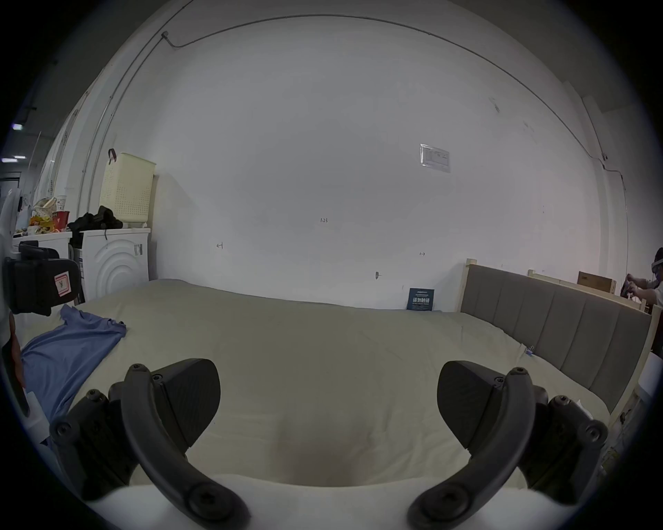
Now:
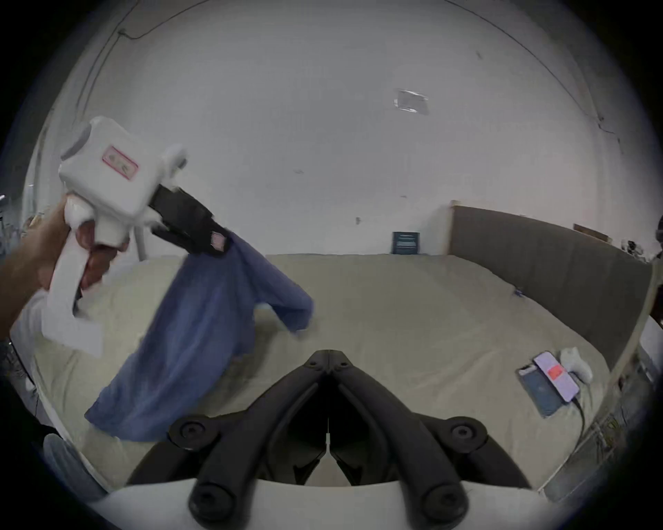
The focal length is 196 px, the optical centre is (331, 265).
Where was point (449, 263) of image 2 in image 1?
[462, 322]
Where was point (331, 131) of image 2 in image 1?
[359, 184]
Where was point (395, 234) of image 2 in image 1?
[411, 290]
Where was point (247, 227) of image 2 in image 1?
[266, 269]
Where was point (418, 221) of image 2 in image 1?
[434, 278]
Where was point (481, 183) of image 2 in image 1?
[495, 240]
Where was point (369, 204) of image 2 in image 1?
[389, 259]
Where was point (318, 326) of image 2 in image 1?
[348, 387]
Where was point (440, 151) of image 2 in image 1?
[459, 210]
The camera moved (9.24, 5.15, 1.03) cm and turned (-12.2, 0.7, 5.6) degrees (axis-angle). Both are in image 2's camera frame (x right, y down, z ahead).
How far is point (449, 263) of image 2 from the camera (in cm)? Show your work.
In image 1: (462, 322)
Lens distortion: too large to triangulate
Depth by eye ≈ 86.7 cm
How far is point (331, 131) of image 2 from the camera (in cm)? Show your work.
In image 1: (359, 184)
Lens distortion: too large to triangulate
Depth by eye ≈ 93.3 cm
